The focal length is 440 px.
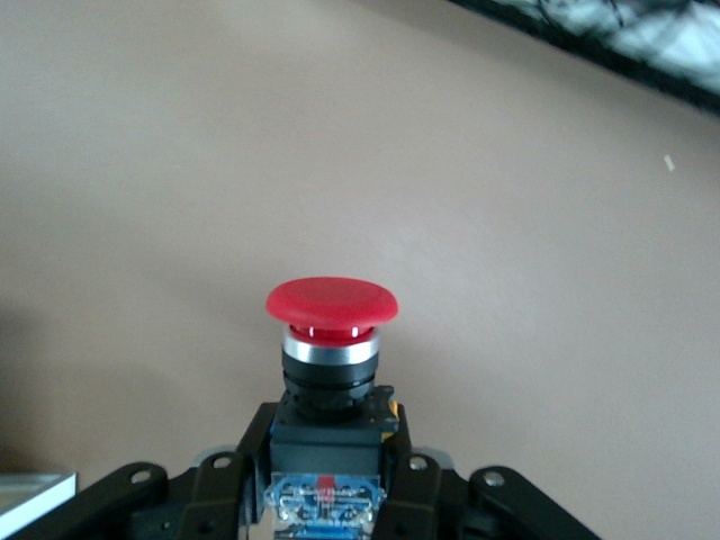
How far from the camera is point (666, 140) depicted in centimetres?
40.6

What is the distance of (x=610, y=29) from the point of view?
0.41 m

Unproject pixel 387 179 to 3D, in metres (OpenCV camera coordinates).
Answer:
(0.024, -0.090, 0.426)

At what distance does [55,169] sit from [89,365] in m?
0.21

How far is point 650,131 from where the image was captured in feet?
1.33

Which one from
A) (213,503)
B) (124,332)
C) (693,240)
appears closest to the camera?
(213,503)

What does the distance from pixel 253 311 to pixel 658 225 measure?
395 mm

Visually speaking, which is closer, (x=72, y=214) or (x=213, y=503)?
(x=213, y=503)

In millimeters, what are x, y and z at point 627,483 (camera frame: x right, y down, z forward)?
(245, 196, 400)

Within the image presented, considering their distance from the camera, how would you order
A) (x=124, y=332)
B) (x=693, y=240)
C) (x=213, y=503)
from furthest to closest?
1. (x=124, y=332)
2. (x=693, y=240)
3. (x=213, y=503)

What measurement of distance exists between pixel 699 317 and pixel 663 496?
0.17m

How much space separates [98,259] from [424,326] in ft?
1.12

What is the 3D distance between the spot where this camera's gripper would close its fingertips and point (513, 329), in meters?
0.29

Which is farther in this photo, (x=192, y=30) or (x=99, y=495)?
(x=192, y=30)

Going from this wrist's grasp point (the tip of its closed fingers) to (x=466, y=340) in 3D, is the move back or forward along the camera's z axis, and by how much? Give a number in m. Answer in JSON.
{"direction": "forward", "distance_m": 0.252}

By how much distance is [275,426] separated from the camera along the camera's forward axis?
12.4 cm

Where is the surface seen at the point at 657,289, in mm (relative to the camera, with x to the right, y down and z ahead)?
(275, 17, 402)

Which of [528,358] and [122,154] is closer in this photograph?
[528,358]

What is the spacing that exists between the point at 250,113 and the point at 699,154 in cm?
43.3

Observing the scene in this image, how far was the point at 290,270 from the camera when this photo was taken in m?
0.43

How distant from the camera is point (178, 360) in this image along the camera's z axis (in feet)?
1.44

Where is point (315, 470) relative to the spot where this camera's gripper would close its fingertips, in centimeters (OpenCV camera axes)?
(-0.3, -0.2, -3.9)

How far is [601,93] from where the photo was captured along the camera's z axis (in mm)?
412

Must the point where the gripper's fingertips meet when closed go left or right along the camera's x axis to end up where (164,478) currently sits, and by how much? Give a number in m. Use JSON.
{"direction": "left", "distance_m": 0.040}

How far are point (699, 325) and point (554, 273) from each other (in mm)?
139

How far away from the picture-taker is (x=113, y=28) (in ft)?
1.49

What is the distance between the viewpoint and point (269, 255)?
43.3cm
